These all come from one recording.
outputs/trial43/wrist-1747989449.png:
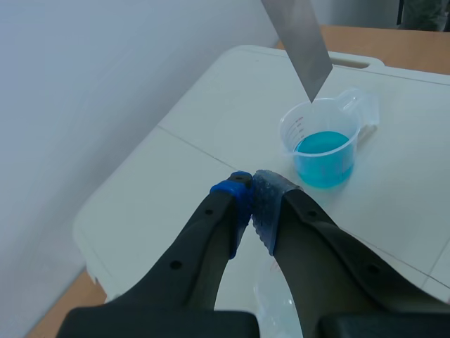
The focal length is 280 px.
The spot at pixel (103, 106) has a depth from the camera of 645 millimeters.
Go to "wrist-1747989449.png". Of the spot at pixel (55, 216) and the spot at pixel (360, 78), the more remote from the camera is the spot at pixel (55, 216).
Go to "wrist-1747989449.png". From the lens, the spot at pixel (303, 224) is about 88 millimeters away.
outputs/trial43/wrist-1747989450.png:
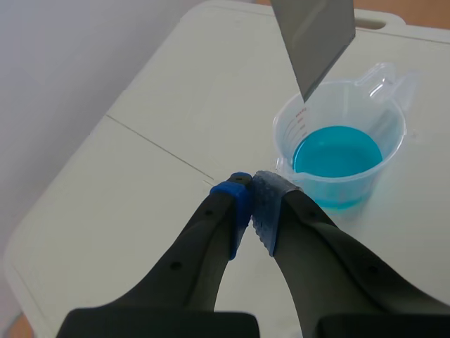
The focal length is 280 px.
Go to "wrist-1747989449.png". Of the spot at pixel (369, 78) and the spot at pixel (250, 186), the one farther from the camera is the spot at pixel (369, 78).
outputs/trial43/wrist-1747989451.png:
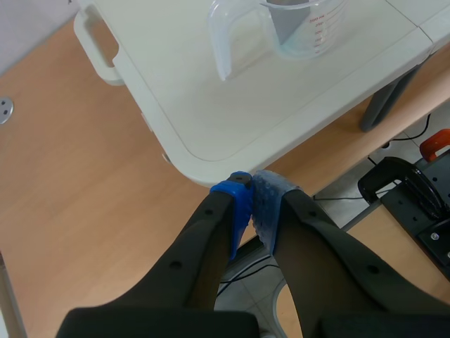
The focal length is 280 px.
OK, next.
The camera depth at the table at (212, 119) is 287 millimeters.
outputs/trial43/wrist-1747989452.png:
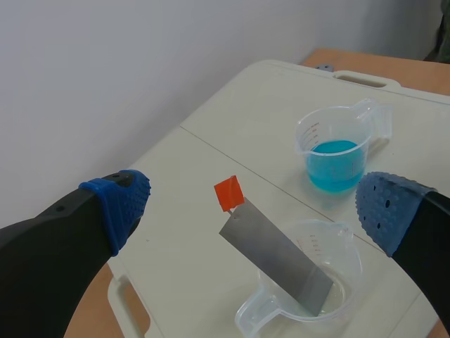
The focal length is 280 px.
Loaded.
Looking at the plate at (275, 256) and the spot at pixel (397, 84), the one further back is the spot at pixel (397, 84).
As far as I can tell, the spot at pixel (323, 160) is 332 millimeters from the camera.
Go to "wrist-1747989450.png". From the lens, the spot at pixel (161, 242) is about 318 millimeters away.
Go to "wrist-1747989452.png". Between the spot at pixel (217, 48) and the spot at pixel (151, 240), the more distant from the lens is the spot at pixel (217, 48).
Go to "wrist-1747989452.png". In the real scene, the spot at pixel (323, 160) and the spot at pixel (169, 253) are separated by 259 millimeters, point to point.
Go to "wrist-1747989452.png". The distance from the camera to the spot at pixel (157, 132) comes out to 765 millimeters.
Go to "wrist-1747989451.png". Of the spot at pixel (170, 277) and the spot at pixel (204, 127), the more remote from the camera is the spot at pixel (204, 127).
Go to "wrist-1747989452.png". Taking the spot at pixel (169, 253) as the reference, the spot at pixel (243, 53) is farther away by 417 millimeters.
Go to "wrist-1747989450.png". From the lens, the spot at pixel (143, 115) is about 420 millimeters away.
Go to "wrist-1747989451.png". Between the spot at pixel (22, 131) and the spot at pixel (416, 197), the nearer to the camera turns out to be the spot at pixel (416, 197).
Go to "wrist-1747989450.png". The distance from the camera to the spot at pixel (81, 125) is 575 millimeters.
